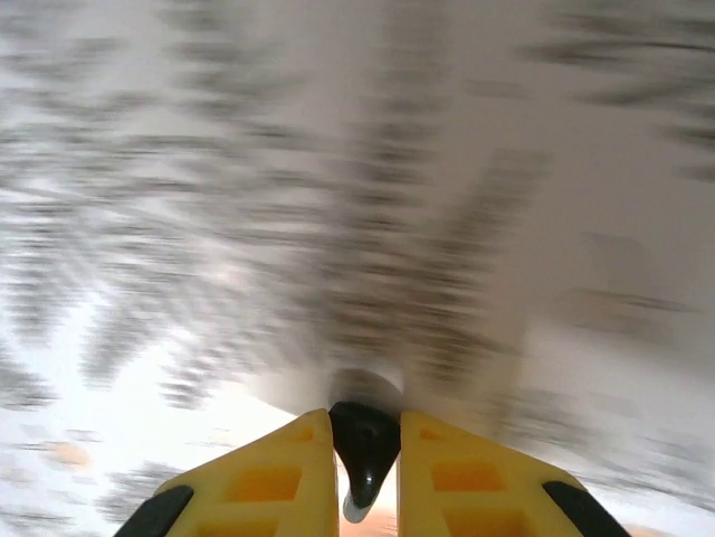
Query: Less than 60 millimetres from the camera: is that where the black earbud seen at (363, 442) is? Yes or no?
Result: no
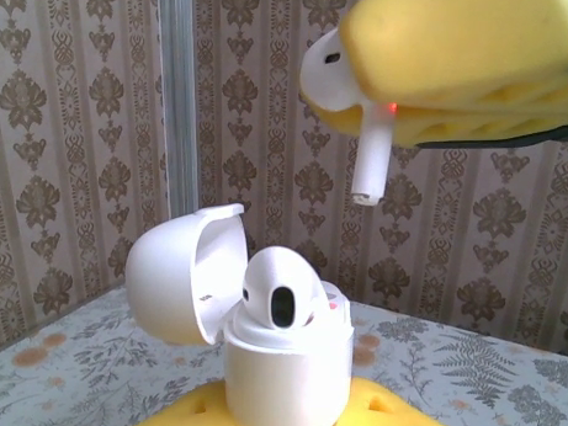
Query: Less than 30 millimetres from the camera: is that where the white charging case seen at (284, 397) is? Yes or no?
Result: no
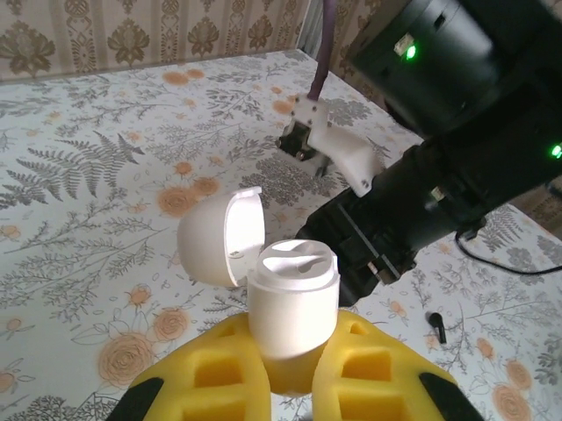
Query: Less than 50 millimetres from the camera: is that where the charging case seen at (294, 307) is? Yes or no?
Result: no
